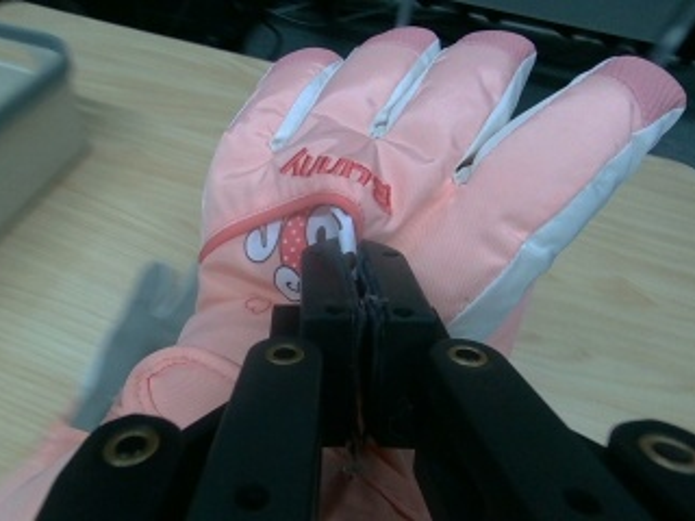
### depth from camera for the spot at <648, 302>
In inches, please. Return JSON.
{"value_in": 14}

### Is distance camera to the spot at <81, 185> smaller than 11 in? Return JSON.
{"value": false}

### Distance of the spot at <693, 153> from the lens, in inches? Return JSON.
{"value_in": 62}

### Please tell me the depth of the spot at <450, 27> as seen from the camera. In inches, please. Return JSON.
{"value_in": 72}

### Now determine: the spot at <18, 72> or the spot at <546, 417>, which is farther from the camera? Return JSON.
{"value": "spot at <18, 72>"}

